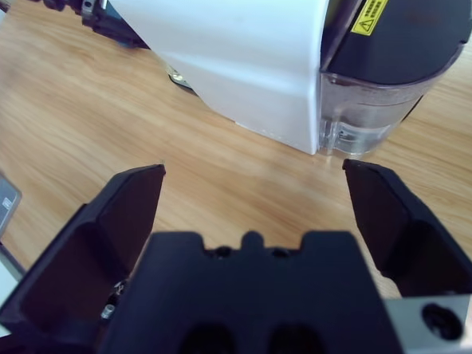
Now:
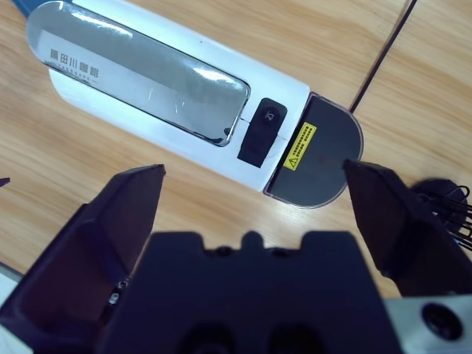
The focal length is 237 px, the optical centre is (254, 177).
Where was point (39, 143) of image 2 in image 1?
[89, 132]
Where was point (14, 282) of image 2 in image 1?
[16, 282]
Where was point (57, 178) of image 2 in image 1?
[94, 166]
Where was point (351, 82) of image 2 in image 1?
hidden
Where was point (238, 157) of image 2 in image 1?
out of view
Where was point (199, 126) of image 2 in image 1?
out of view
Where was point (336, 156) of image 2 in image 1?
[435, 10]
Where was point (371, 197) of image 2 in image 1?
on the gripper
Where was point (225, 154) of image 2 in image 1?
out of view
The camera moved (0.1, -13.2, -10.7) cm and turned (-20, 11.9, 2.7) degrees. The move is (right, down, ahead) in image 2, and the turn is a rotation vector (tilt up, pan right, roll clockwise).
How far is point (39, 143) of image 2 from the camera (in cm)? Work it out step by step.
In image 1: (89, 132)
Lens distortion: small
Corrected for the turn = (89, 132) rotated by (20, -11.9, -2.7) degrees = (-40, 27)
Parallax in y = 27 - 143 = -116 px
Pixels from centre = 27 - 177 = -150 px
Depth = (focal length · move down - pixels from centre · move ahead) / parallax = (237 · (-13.2) - (-150) · (-10.7)) / (-116) = (-3128.4 - 1605) / (-116) = -4733.4 / (-116) = 40.8 cm
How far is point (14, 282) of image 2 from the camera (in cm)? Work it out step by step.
In image 1: (16, 282)
Lens distortion: too large to triangulate
Depth by eye ≈ 44.8 cm
